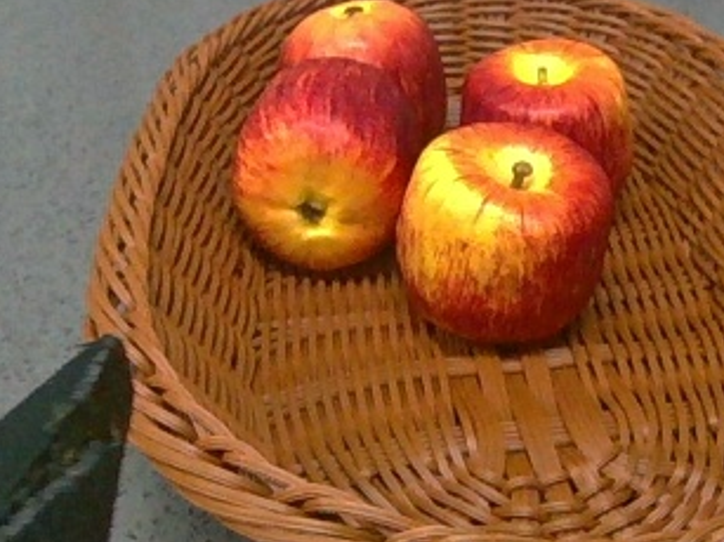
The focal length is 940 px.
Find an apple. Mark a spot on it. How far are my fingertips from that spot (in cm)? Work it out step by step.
Where the fingertips would meet: at (483, 351), depth ≈ 10.2 cm
Apple: at (508, 208), depth ≈ 27.9 cm
Ahead = object depth - fingertip depth = 27.9 - 10.2 = 17.7 cm
Right of the fingertips ≈ 2.3 cm
Down from the fingertips ≈ -0.5 cm
Total distance = sqrt(ahead^2 + right^2 + down^2) = sqrt(17.7^2 + 2.3^2 + (-0.5)^2) = 17.9 cm
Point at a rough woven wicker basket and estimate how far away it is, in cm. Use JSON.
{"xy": [567, 505], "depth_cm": 25.4}
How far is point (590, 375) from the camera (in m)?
0.297
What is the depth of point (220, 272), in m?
0.314
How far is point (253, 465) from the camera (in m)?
0.191
